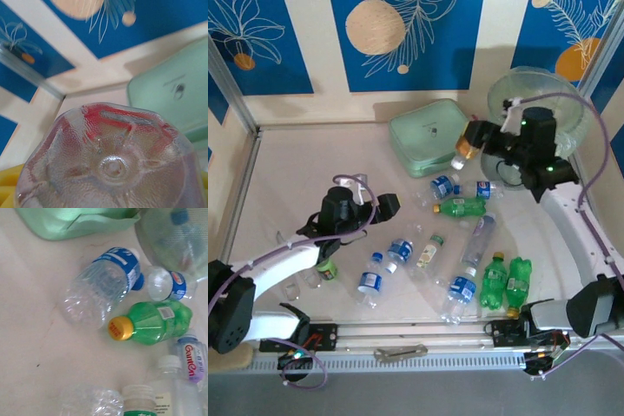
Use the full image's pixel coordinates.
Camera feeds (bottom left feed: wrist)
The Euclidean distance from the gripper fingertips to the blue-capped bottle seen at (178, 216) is 37.3 cm.
